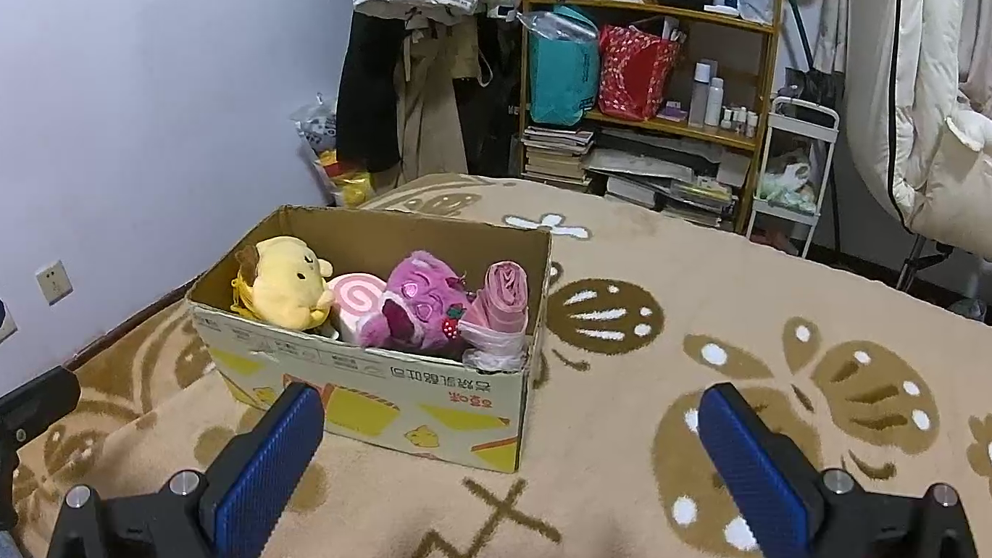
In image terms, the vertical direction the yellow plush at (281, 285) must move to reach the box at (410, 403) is down.
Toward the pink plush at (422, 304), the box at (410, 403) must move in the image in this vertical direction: up.
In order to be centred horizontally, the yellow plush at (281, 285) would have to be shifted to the right.
